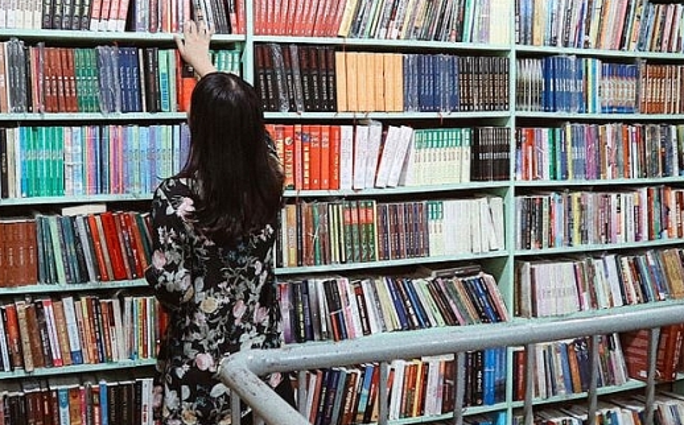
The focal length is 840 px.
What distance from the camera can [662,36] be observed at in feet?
12.0

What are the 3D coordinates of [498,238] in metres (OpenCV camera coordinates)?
(0.62, 0.10, 3.35)

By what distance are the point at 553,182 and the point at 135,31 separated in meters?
1.77

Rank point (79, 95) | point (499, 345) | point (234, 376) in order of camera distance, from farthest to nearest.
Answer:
point (79, 95) → point (499, 345) → point (234, 376)

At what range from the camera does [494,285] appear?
3.34m

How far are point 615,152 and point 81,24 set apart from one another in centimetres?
223

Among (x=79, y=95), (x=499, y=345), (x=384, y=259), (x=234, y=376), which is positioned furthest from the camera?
(x=384, y=259)

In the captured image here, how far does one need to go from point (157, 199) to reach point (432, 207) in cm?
145

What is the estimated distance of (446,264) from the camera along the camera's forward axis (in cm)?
341

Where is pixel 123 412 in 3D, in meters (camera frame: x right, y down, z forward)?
(-0.71, 0.65, 2.71)

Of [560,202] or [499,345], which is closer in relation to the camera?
[499,345]

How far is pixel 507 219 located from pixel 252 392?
2.33 m

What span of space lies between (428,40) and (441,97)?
0.72ft

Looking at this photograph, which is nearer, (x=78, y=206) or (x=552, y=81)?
(x=78, y=206)

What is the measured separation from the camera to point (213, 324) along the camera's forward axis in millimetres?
2037

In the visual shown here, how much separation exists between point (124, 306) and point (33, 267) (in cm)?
32

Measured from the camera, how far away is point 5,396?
102 inches

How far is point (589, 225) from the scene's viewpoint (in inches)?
139

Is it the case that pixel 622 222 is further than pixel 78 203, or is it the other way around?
pixel 622 222

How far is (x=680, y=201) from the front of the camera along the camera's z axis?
3.73m

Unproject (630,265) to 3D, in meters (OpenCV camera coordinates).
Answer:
(1.24, 0.23, 3.65)

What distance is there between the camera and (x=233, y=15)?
2814 millimetres

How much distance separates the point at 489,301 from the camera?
10.9ft
